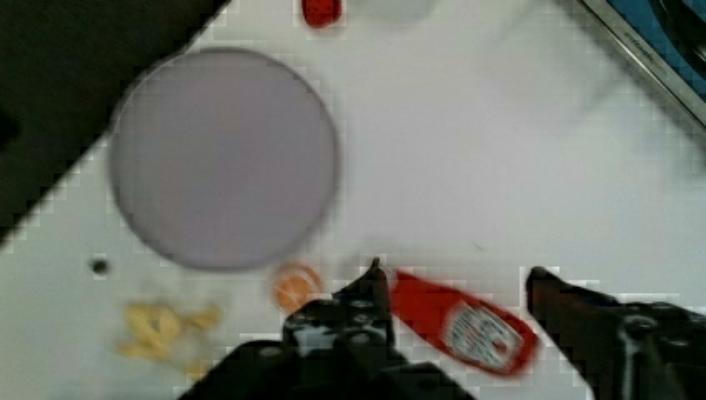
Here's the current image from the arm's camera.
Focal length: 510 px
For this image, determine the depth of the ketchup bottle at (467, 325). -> Roughly 21.4 inches from the viewpoint.
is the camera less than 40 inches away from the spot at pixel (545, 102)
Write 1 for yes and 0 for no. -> 1
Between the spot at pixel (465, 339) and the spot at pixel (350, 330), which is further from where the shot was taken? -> The spot at pixel (465, 339), I'd say.
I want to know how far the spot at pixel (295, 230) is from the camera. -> Approximately 22.0 inches.
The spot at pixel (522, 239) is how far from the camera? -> Depth: 22.5 inches.
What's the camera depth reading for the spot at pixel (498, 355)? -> Somewhere near 21.0 inches.
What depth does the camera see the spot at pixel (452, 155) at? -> That's 22.5 inches.
